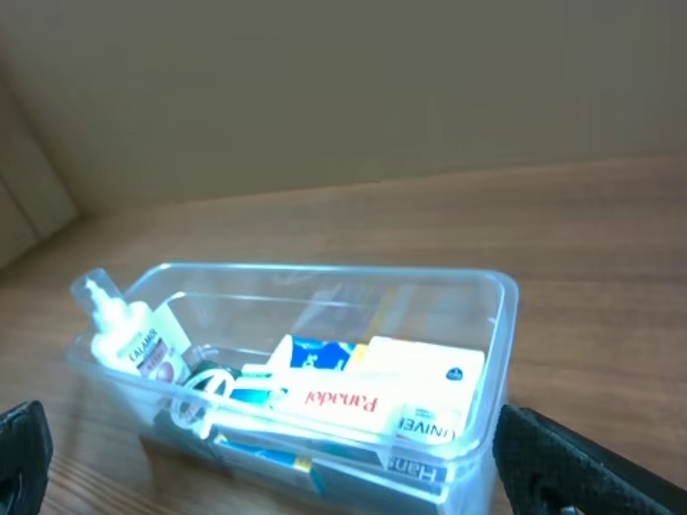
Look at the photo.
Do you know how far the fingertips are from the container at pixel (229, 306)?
34.4 centimeters in a straight line.

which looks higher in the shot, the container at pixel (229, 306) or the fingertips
In the shot, the container at pixel (229, 306) appears higher than the fingertips.

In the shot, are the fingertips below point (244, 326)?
Yes.

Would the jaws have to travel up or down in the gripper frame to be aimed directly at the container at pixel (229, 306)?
It's down in the gripper's frame.

